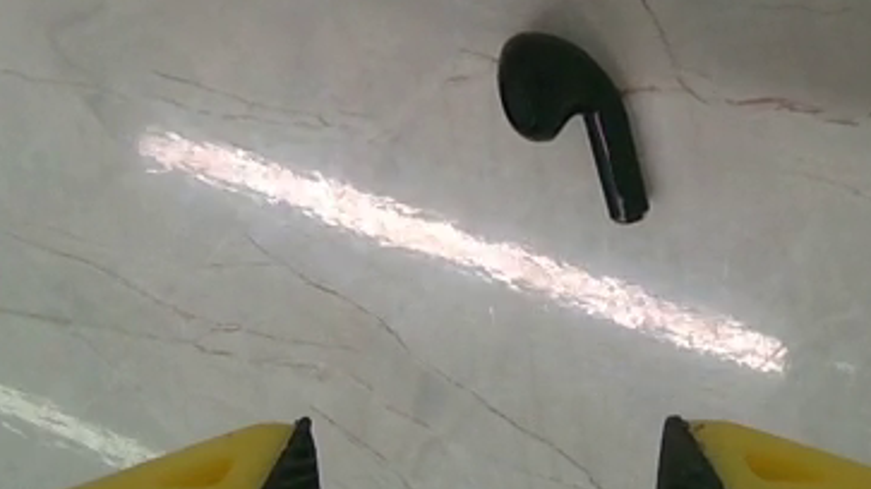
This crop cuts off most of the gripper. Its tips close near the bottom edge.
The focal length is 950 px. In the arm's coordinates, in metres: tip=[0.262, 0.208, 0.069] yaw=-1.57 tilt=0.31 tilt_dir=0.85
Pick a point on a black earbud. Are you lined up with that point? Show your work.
Black earbud: pixel (555, 82)
Going straight down, the gripper lands at: (571, 248)
Gap right in the picture ≈ -0.001 m
Gap up in the picture ≈ 0.028 m
Picture right, in the arm's axes = (cos(yaw), sin(yaw)) = (cos(-1.57), sin(-1.57)) = (0.001, -1.000)
Picture up, in the arm's axes = (-sin(yaw), cos(yaw)) = (1.000, 0.001)
Move = gap right × picture right + gap up × picture up = -0.001 × (0.001, -1.000) + 0.028 × (1.000, 0.001) = (0.028, 0.001) m
New position = tip + move = (0.262, 0.208) + (0.028, 0.001) = (0.290, 0.209) m
Distance to move = √(0.028² + 0.001²) = 0.028 m
Lined up (within 0.02 m)? 0.028 ≥ 0.02, so no
